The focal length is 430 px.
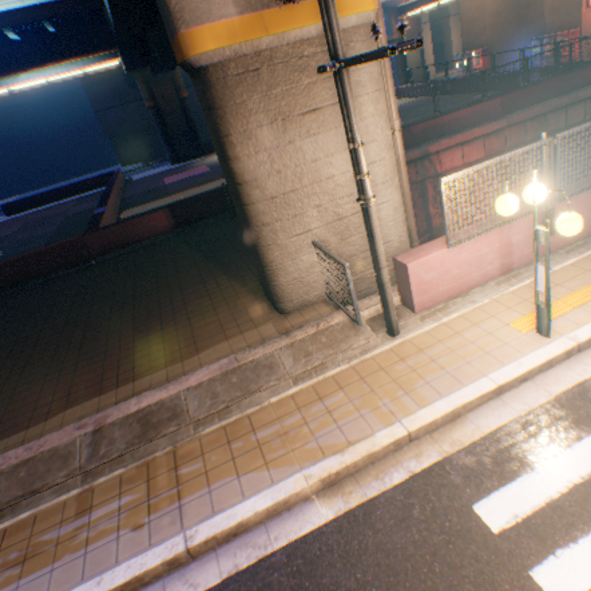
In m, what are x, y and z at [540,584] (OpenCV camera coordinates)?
(2.15, 2.52, 3.70)

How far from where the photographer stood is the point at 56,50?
73.0 ft

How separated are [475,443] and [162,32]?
16.2 m

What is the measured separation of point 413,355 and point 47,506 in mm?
5482

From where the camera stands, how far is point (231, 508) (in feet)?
16.6

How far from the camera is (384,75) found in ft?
25.2

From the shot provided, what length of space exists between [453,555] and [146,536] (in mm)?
3374

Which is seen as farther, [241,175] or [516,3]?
[516,3]

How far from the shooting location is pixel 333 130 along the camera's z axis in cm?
728

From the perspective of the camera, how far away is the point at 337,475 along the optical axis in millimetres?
5142

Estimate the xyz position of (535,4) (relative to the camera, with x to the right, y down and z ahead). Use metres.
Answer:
(17.44, -21.14, 29.68)

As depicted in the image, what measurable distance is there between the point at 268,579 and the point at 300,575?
338 mm

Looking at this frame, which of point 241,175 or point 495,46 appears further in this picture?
point 495,46

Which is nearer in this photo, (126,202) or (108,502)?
(108,502)

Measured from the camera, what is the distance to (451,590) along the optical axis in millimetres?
3876

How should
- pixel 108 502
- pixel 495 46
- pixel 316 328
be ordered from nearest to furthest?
pixel 108 502 → pixel 316 328 → pixel 495 46

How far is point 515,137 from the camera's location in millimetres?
19163

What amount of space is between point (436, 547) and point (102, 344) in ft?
25.3

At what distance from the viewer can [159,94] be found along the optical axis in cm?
3292

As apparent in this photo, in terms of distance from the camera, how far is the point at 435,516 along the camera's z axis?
4494 mm

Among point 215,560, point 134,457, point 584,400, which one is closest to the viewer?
point 215,560

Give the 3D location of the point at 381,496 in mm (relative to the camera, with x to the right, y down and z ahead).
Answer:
(986, 2270, 4868)

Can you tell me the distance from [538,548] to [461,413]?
1.75 metres
